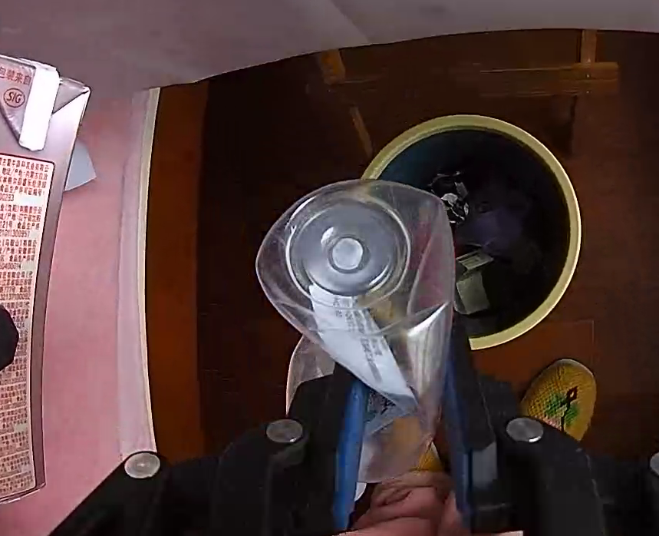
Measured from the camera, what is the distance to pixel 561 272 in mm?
438

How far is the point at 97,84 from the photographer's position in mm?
236

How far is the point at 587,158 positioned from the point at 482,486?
709 mm

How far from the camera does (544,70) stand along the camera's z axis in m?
0.47

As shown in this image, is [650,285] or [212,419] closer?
[650,285]

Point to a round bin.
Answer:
(565, 183)

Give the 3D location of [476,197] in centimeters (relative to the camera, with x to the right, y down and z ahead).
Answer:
(18.9, -8.9, 58.1)

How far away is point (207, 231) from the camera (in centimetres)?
82.6

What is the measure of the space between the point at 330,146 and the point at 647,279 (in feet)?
1.84

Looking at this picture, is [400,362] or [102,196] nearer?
[400,362]

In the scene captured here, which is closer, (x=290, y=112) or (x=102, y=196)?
(x=102, y=196)

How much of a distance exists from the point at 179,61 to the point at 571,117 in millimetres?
639

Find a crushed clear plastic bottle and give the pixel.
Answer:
(362,268)

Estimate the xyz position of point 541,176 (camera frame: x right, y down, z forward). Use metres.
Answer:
(0.229, -0.098, 0.469)

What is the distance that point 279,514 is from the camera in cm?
7.0

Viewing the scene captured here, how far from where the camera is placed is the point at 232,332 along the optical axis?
2.701 ft

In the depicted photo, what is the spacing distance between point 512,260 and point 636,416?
35.2cm

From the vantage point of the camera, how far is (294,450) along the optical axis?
84mm

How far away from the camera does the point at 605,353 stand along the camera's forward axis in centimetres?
63.1
